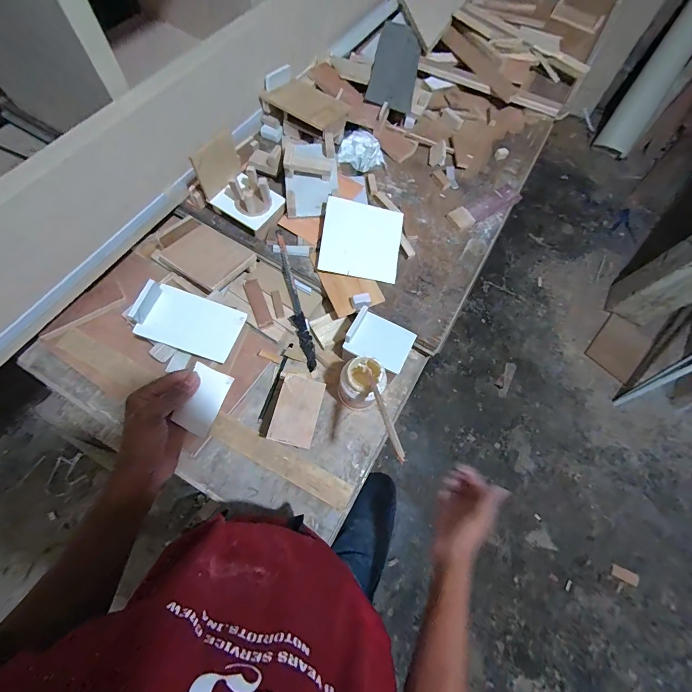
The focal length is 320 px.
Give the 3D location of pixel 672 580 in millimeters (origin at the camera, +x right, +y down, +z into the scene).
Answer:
(1312, 944, 1276)

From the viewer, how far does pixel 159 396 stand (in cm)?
32.6

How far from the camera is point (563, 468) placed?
4.631 feet

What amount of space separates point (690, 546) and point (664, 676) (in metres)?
0.49

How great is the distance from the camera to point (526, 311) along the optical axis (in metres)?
1.69

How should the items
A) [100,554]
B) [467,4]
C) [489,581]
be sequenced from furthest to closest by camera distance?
[489,581], [467,4], [100,554]

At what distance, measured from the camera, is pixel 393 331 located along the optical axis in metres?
0.62

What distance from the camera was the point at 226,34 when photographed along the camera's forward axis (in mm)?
624

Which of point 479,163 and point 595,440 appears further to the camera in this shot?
point 595,440

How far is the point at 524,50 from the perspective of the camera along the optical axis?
0.94 meters

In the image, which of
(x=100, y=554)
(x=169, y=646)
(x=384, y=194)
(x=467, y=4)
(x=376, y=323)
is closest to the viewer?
(x=169, y=646)

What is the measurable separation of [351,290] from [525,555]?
1356 millimetres

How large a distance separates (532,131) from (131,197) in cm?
103.3

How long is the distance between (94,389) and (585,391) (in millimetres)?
1871

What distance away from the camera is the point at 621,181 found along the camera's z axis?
81.81 inches

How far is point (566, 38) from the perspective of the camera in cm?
114.6

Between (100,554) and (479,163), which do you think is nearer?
(100,554)

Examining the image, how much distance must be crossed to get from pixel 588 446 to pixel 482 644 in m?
0.93

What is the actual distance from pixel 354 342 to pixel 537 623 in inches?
55.21

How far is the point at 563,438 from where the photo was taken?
144.5cm

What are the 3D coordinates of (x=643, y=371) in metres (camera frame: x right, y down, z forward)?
(1.497, 0.128, 1.594)

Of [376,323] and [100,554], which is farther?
[376,323]

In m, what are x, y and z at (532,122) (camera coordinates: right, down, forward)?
(0.530, -0.634, 0.901)
